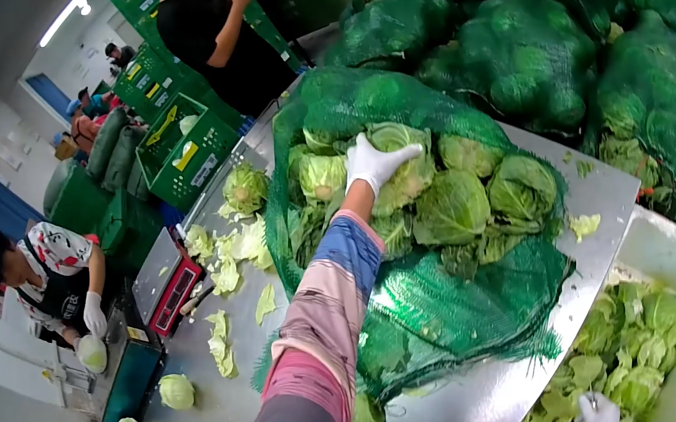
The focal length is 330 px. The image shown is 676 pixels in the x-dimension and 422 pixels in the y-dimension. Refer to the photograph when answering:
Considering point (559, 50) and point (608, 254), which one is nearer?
point (608, 254)

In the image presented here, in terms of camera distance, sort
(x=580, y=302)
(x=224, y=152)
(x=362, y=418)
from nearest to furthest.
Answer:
(x=580, y=302), (x=362, y=418), (x=224, y=152)

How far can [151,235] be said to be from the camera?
83.93 inches

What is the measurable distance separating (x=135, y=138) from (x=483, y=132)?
3.058 m

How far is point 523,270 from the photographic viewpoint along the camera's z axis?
1.846 feet

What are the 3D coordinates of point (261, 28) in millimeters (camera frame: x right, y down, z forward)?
(-753, -1558, 2495)

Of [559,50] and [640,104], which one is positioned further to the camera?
[559,50]

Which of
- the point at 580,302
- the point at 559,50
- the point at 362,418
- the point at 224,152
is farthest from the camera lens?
the point at 224,152

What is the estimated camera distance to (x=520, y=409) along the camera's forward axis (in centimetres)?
45.1

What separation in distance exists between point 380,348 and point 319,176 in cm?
36.4

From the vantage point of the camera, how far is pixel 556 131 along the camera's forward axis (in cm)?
78.9

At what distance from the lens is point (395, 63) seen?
1.046 metres

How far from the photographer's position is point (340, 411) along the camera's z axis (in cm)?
24.7

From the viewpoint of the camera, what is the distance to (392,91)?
64.2cm

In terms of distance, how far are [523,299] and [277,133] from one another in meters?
0.767

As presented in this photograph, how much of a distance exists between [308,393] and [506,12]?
3.496 ft

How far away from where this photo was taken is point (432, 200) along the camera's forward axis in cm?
57.9

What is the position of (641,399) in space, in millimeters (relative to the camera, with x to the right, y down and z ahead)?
(780, 529, 481)

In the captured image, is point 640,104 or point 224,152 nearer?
point 640,104

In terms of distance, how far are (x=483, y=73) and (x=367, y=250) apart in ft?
2.303

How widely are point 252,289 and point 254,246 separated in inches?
4.93

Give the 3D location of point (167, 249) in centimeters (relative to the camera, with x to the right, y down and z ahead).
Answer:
(-60.2, 12.3, 102.3)

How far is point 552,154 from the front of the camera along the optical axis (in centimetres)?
64.2
